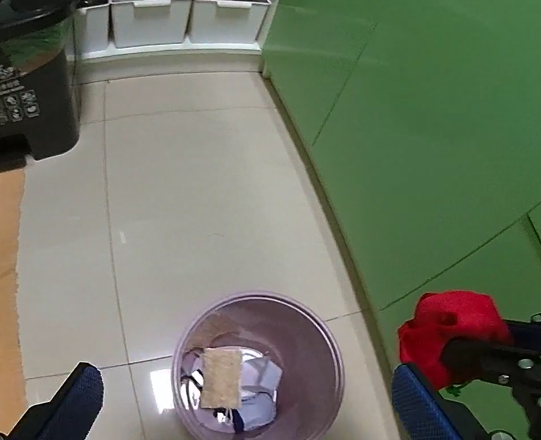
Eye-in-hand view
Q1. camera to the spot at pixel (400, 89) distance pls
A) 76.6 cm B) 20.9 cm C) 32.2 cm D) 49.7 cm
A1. D

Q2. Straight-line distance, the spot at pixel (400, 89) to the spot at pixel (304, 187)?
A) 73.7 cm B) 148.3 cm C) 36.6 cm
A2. C

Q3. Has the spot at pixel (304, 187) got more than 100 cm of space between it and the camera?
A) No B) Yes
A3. A

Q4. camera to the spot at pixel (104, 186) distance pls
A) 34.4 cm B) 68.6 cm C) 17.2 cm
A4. B

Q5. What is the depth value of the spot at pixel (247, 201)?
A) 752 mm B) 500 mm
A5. A

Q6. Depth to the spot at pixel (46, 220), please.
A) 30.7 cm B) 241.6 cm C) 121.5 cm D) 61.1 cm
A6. D

